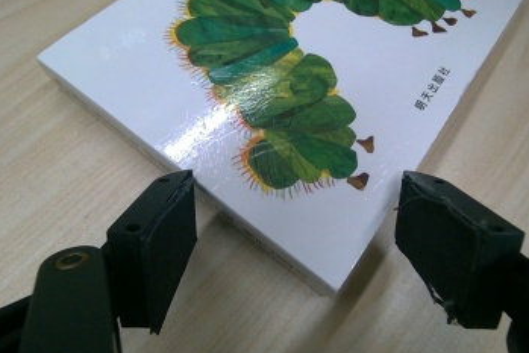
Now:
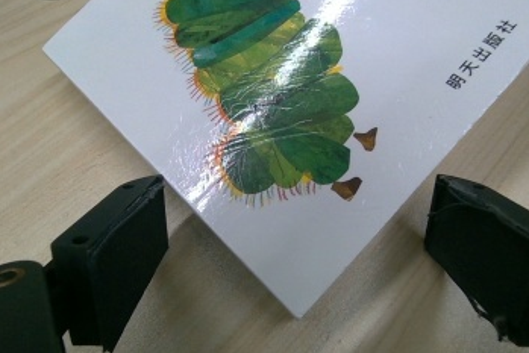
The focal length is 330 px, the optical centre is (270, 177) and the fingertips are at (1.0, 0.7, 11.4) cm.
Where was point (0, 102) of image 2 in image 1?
out of view
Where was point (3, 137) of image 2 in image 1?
[4, 95]
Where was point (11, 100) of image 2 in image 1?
[7, 61]
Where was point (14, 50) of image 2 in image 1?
[4, 13]
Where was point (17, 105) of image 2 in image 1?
[13, 65]
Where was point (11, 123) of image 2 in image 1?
[10, 82]
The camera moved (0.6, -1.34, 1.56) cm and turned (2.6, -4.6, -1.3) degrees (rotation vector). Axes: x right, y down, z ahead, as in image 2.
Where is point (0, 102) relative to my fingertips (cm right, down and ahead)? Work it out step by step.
Same point in image 1: out of view, so can't triangulate
Depth by eye ≈ 12.7 cm
Right of the camera = (x − centre x) × depth / focal length = (0 − 270) × 12.7 / 330 = -10.4 cm
Down from the camera = (y − centre y) × depth / focal length = (102 − 177) × 12.7 / 330 = -2.9 cm
From the fingertips = (right, down, depth) − fingertips = (-10.4, -2.9, 12.7) − (1.0, 0.7, 11.4) = (-11.4, -3.6, 1.3) cm
Between the fingers? no
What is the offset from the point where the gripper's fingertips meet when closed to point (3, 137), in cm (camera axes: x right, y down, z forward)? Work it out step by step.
Same point in image 1: (4, 95)
Lens distortion: small
Corrected for the turn = (4, 95) rotated by (-2.6, 4.6, 1.3) degrees = (49, 110)
Parallax in x = 49 − 3 = 46 px
Pixels from centre = 49 − 270 = -221 px
Depth = (focal length × move right − pixels from centre × move ahead) / parallax = (330 × 0.6 − (-221) × 1.56) / 46 = (198 − (-344.76)) / 46 = 542.76 / 46 = 11.8 cm
Right of the camera = (x − centre x) × depth / focal length = (3 − 270) × 11.8 / 330 = -9.5 cm
Down from the camera = (y − centre y) × depth / focal length = (137 − 177) × 11.8 / 330 = -1.4 cm
From the fingertips = (right, down, depth) − fingertips = (-9.5, -1.4, 11.8) − (1.0, 0.7, 11.4) = (-10.5, -2.1, 0.4) cm
Between the fingers? no
